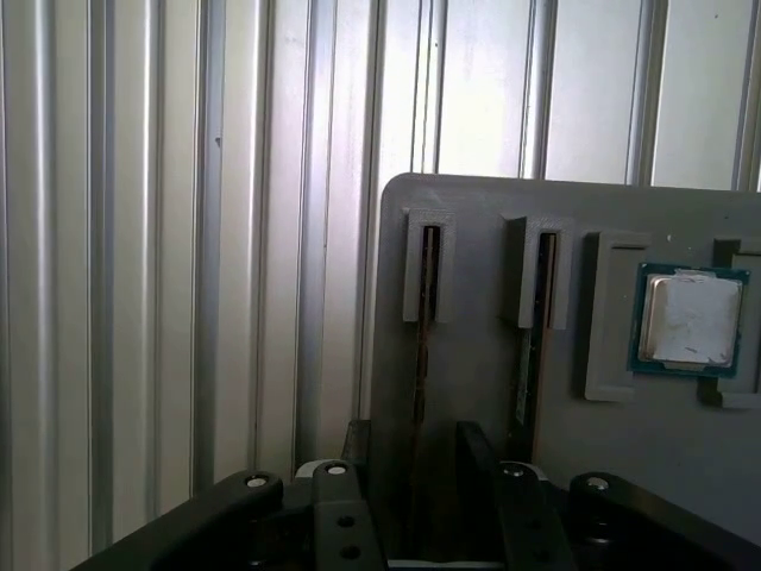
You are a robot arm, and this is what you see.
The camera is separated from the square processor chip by 15.4 centimeters.
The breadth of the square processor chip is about 3.4 centimeters.
